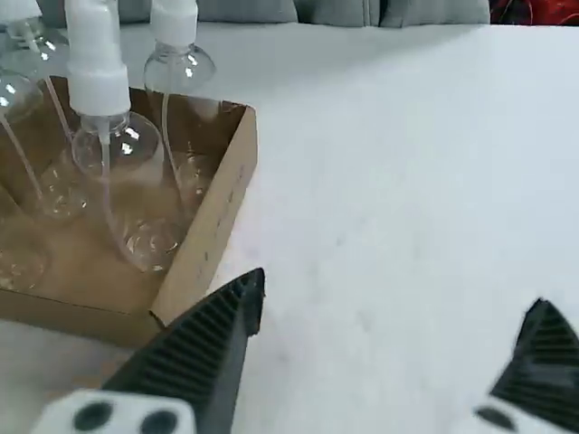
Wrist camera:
- Point (423, 348): less than 45 cm from camera? (yes/no)
- yes
- the depth at point (19, 257)?
- The range from the camera to point (19, 257) is 26.8 cm.
- Give me the depth of point (425, 342).
- In this image, the depth of point (425, 342) is roughly 24.0 cm.
- Of point (88, 32) and point (422, 244), which is a longer way from the camera?
- Checking point (88, 32) against point (422, 244), the farther from the camera turns out to be point (422, 244).
- Is point (94, 413) further away from the camera than point (236, 147)? (yes/no)
- no
- What is the direct line distance between point (94, 413) and point (236, 147)?
- As the crow flies, point (94, 413) to point (236, 147) is 21.0 cm.
